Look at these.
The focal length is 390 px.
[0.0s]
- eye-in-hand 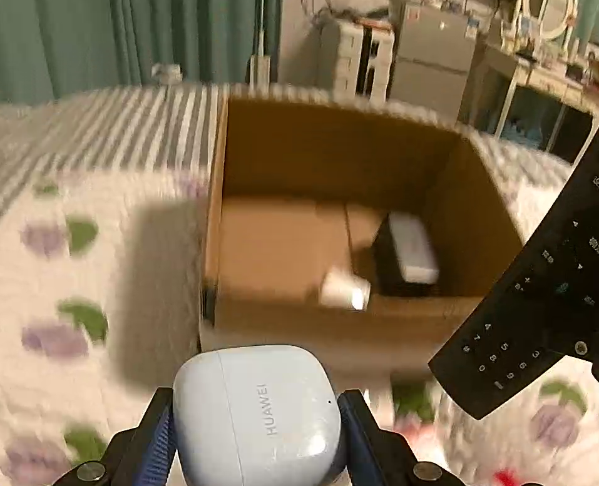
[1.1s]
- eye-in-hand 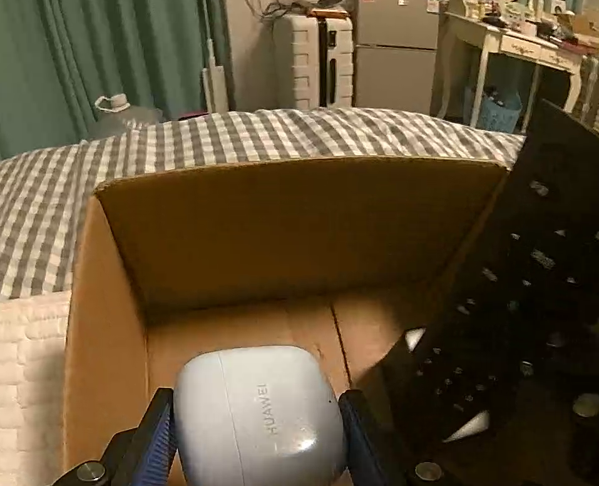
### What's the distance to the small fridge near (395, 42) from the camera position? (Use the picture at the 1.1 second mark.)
Measured from the camera, the small fridge near (395, 42) is 1540 mm away.

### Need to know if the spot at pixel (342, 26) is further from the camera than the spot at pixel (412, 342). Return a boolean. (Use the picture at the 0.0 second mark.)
true

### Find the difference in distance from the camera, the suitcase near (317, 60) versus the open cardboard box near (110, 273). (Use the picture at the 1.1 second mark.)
Depth-wise, the suitcase near (317, 60) exceeds the open cardboard box near (110, 273) by 1368 mm.

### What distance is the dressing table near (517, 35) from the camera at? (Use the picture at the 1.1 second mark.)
Along the camera's viewing axis, the dressing table near (517, 35) is 1454 mm out.

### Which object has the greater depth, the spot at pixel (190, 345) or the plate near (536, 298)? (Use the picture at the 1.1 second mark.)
In terms of distance to the camera, between the spot at pixel (190, 345) and the plate near (536, 298) the larger belongs to the spot at pixel (190, 345).

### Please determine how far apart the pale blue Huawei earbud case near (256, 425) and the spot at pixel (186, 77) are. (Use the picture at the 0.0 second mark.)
A straight line from the pale blue Huawei earbud case near (256, 425) to the spot at pixel (186, 77) would be 2324 mm long.

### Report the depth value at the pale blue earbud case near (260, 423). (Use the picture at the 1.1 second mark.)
The photo places the pale blue earbud case near (260, 423) at a depth of 90 mm.

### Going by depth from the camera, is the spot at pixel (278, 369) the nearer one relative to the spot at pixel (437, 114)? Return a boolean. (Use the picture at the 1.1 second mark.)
true

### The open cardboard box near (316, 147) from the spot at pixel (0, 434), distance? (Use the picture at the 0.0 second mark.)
A string stretched from the open cardboard box near (316, 147) to the spot at pixel (0, 434) would measure 322 mm.

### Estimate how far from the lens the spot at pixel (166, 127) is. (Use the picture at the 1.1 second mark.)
The estimated depth of the spot at pixel (166, 127) from the camera is 392 mm.

